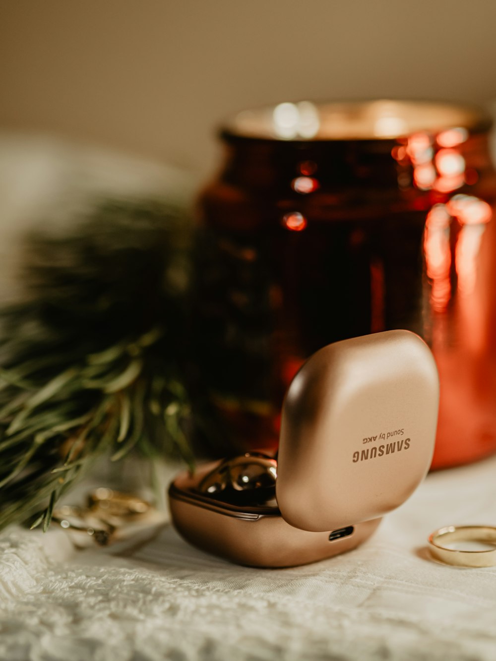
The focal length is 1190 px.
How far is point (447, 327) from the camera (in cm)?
39.3
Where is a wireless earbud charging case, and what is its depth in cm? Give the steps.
Pixel: (329, 457)
Endpoints: (222, 557), (432, 358)
Size in the image = √((432 - 222)² + (557 - 358)²) = 289 px
True size ≈ 7.6 cm
Distance from the camera = focal length · true size / size in the image = 1190 · 7.6 / 289 = 31.3 cm
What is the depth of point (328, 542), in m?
0.331
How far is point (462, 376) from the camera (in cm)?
40.1
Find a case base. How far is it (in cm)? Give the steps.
Pixel: (252, 529)
Endpoints: (170, 510), (357, 545)
Size in the image = √((357 - 170)² + (545 - 510)²) = 190 px
True size ≈ 5.2 cm
Distance from the camera = focal length · true size / size in the image = 1190 · 5.2 / 190 = 32.6 cm
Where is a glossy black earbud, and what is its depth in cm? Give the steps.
Pixel: (243, 480)
Endpoints: (198, 488), (277, 474)
Size in the image = √((277 - 198)² + (488 - 474)²) = 80 px
True size ≈ 2.2 cm
Distance from the camera = focal length · true size / size in the image = 1190 · 2.2 / 80 = 32.7 cm
